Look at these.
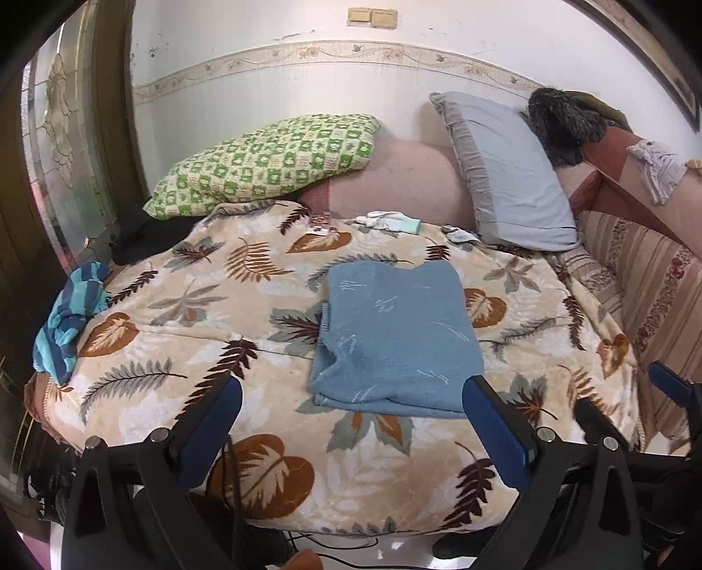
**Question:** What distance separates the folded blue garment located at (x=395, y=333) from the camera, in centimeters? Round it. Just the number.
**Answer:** 39

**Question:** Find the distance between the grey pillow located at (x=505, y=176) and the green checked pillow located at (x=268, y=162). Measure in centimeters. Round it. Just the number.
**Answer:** 63

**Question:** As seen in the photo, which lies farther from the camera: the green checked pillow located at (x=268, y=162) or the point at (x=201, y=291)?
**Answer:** green checked pillow located at (x=268, y=162)

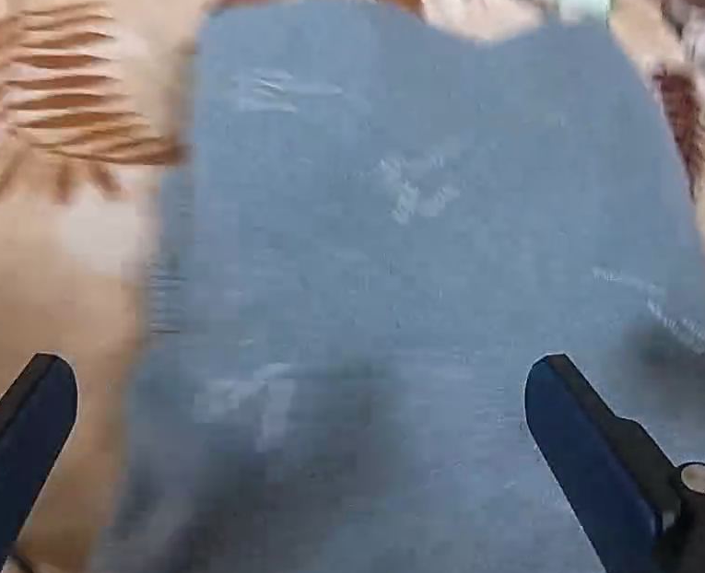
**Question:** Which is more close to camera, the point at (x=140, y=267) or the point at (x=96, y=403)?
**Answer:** point at (x=96, y=403)

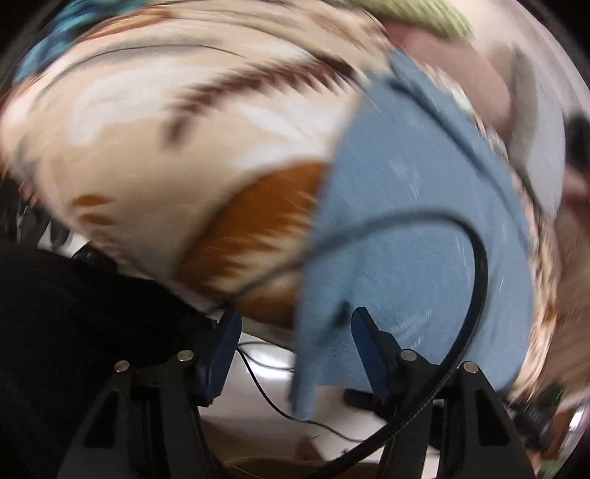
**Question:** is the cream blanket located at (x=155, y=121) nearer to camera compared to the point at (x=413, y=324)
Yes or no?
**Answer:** yes

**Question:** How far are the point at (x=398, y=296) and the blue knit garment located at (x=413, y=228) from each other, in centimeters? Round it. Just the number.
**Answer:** 5

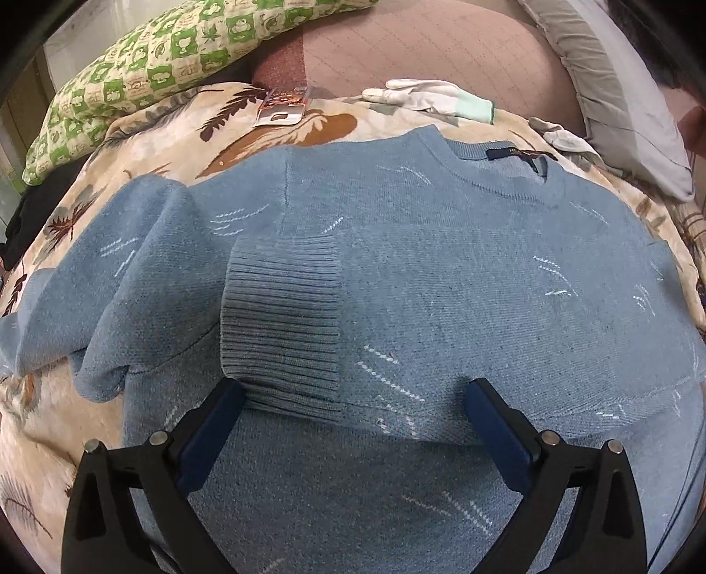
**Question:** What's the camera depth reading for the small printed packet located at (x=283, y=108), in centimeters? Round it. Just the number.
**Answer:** 25

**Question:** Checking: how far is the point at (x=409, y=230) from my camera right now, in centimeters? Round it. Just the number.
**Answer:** 15

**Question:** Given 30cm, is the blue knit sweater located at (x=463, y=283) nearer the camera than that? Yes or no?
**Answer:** yes

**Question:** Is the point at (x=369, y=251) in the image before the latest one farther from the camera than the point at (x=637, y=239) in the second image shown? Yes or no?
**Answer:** no

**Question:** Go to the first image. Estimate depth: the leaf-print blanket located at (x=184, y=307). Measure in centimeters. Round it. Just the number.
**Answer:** 45

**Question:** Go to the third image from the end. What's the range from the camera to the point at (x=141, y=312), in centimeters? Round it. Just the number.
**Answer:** 21

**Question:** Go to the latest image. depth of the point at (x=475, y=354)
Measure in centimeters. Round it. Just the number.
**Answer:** 11

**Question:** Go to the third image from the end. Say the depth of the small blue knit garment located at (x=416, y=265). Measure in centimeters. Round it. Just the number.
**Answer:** 21

